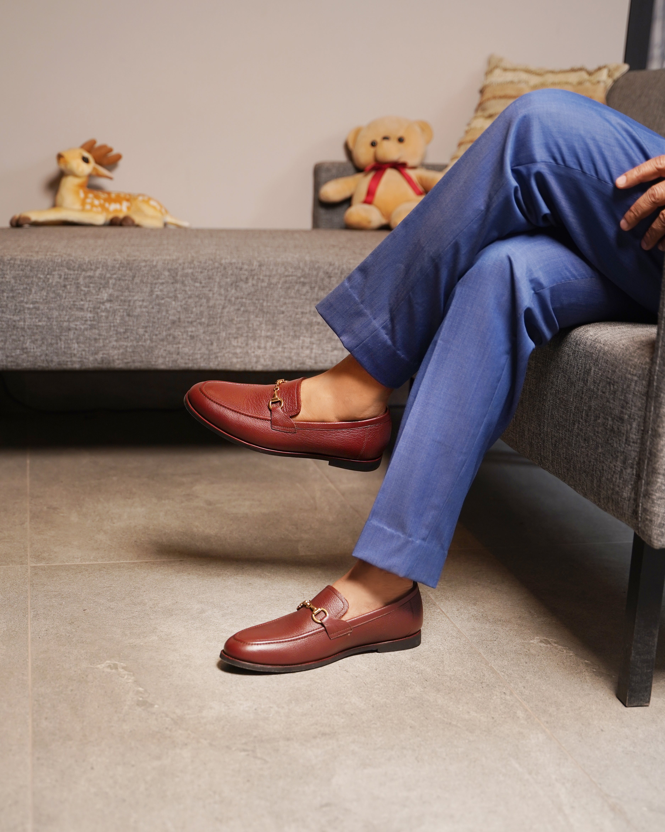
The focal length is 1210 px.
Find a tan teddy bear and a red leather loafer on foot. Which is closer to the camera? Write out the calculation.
Tan teddy bear: at (383, 172), depth ≈ 247.6 cm
Red leather loafer on foot: at (281, 430), depth ≈ 162.3 cm
Depths: 162.3 < 247.6
Closer: red leather loafer on foot
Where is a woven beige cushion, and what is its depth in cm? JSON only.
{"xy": [527, 81], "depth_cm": 253.9}
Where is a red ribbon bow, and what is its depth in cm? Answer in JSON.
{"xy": [380, 176], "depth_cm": 247.0}
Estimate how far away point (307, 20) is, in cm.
251.8
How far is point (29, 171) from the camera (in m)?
2.47
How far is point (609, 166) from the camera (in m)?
1.51
